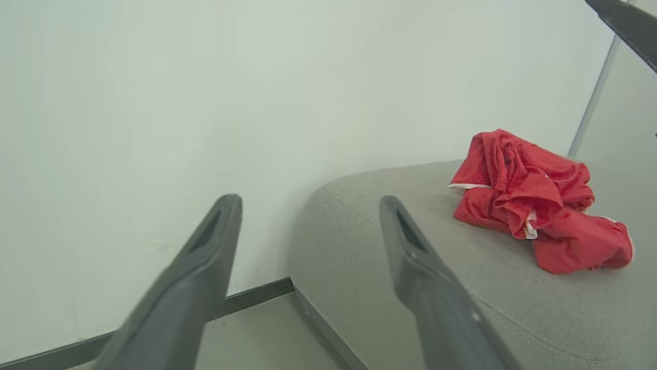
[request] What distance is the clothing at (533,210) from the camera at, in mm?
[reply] Approximately 490 mm.
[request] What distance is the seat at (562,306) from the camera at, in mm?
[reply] Approximately 429 mm.
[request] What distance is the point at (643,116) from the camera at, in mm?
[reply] Approximately 1212 mm.
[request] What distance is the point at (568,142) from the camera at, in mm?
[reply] Approximately 1565 mm.
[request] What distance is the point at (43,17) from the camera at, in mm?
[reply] Approximately 390 mm.
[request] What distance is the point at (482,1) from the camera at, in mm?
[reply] Approximately 839 mm.
